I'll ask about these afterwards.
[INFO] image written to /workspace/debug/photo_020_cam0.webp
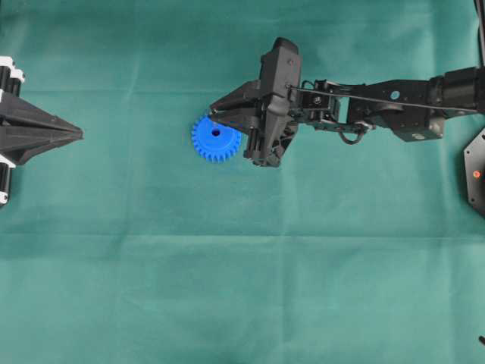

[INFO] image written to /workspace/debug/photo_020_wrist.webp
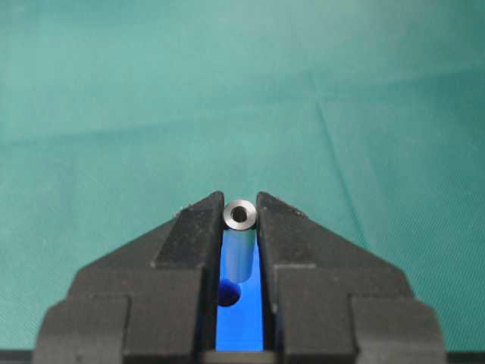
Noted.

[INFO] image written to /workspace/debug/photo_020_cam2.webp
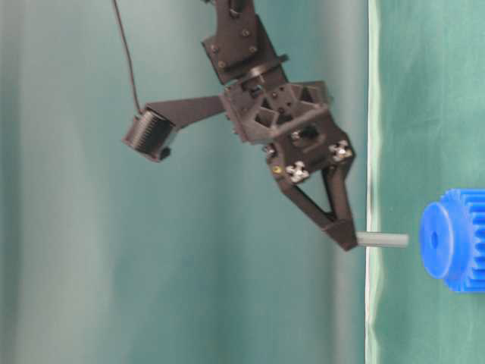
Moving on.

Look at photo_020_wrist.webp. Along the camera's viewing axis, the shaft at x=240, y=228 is 13.9 centimetres out.
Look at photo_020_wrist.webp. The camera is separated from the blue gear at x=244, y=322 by 21.4 centimetres.
